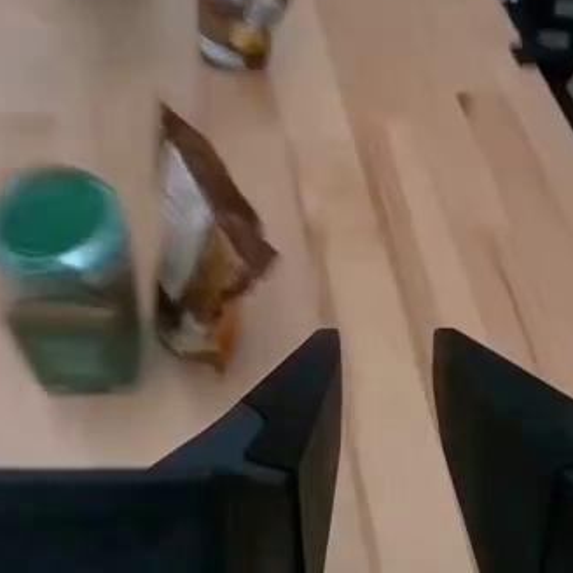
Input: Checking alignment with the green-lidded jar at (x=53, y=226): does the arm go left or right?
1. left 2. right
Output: 1.
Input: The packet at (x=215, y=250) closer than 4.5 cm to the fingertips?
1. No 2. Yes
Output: 1.
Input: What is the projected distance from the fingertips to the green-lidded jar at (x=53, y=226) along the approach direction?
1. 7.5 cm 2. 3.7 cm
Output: 1.
